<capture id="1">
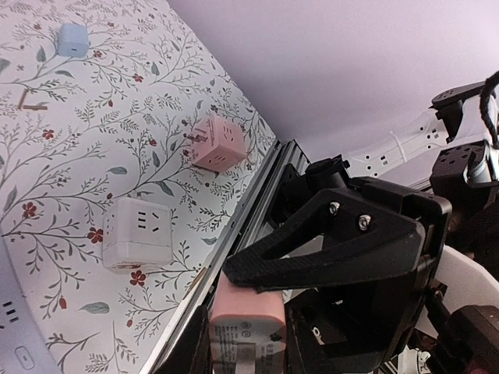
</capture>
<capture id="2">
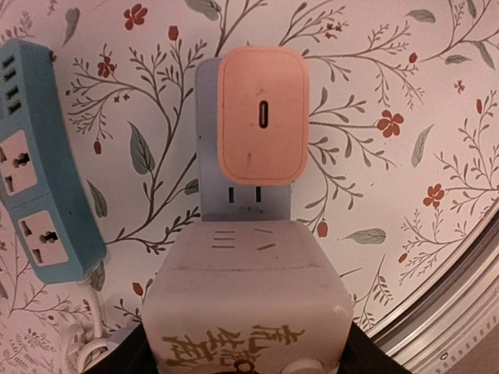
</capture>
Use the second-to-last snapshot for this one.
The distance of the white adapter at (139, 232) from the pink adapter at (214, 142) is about 179 millimetres.
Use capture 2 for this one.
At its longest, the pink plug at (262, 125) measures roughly 42 millimetres.
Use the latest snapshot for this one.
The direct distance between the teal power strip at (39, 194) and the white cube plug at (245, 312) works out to 138 millimetres.
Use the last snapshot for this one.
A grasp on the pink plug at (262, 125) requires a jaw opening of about 27 millimetres.
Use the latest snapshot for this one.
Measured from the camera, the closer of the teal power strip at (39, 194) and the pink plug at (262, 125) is the pink plug.
